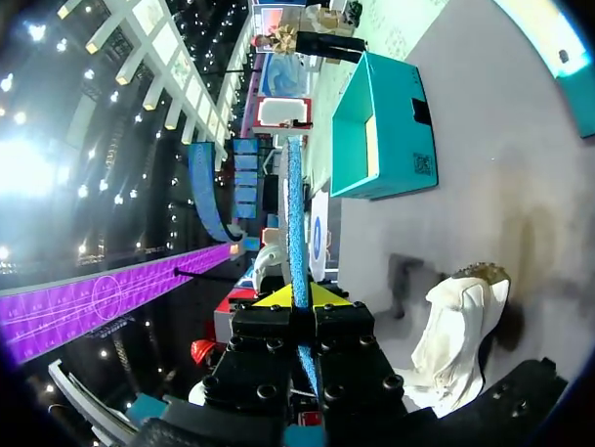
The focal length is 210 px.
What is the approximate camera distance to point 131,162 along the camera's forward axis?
15.295 ft

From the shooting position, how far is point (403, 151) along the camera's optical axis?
0.33 metres

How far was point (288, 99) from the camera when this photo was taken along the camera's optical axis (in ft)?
23.63

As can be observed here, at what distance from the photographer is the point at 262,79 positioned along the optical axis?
6.92 meters

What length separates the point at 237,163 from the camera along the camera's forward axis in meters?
7.69

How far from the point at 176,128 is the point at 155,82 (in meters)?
2.12

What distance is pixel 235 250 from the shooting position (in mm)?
8467

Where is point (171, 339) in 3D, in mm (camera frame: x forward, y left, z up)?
(6201, 5016, -4731)

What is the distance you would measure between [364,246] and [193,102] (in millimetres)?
8592

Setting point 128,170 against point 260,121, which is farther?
point 260,121

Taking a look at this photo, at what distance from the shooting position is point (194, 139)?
714.0 centimetres

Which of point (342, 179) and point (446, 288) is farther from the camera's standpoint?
point (342, 179)

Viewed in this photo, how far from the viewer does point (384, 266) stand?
56.5 cm

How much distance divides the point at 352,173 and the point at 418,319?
512 mm

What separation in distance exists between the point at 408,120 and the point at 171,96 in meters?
8.13

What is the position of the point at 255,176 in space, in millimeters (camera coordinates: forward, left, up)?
(7731, 1623, 1792)

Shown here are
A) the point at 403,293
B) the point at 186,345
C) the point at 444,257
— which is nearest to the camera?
the point at 444,257

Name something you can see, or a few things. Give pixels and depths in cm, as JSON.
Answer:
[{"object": "shoe", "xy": [454, 336], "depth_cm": 17.3}]
